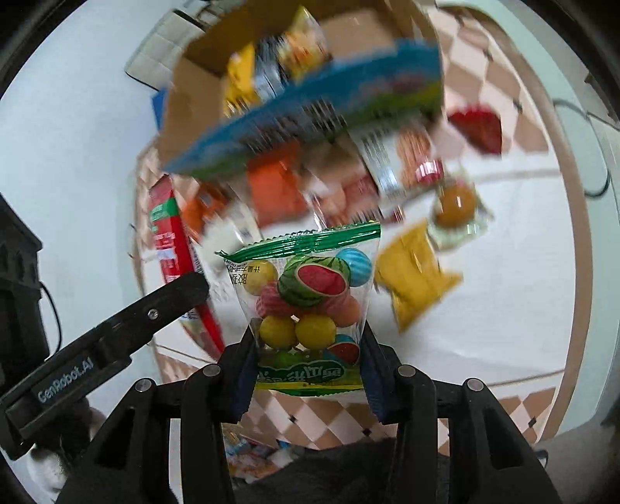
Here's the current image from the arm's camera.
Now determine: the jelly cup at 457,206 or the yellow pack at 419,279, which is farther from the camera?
the yellow pack
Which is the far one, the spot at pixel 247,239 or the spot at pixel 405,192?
the spot at pixel 247,239
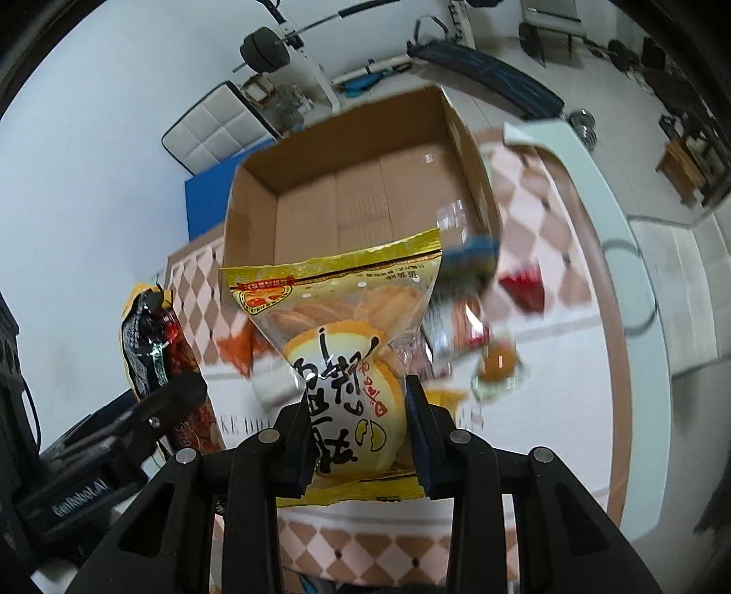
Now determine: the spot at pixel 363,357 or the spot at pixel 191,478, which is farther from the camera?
the spot at pixel 363,357
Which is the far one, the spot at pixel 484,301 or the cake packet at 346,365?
the spot at pixel 484,301
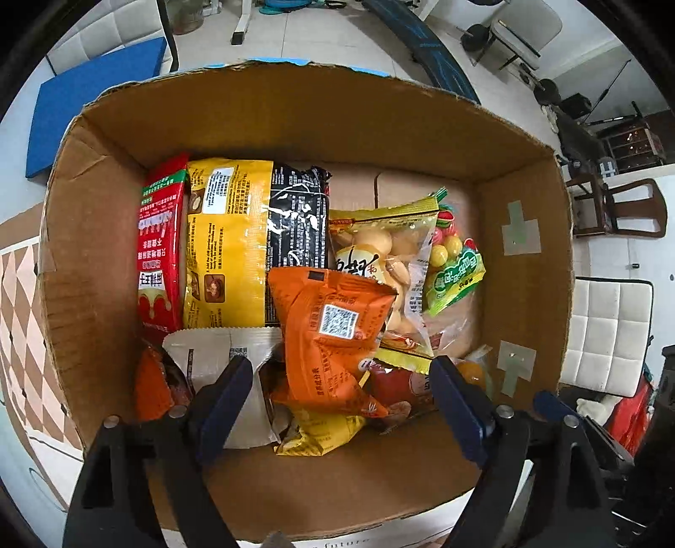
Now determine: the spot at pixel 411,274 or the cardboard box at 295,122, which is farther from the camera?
the spot at pixel 411,274
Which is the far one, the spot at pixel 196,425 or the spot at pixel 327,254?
the spot at pixel 327,254
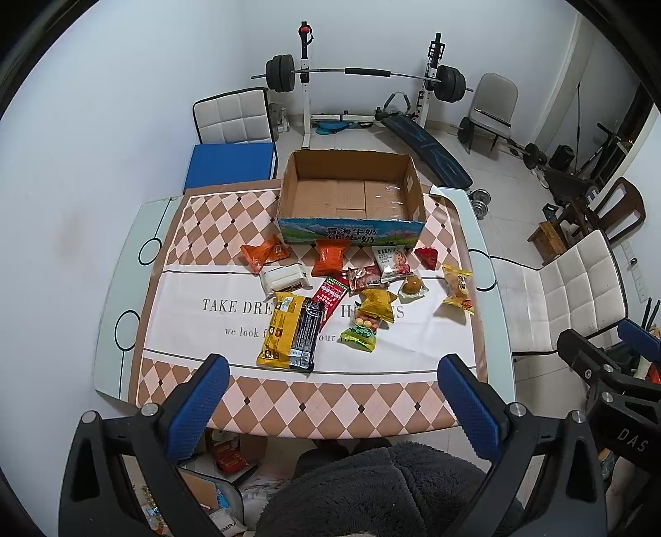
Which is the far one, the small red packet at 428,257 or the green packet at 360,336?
the small red packet
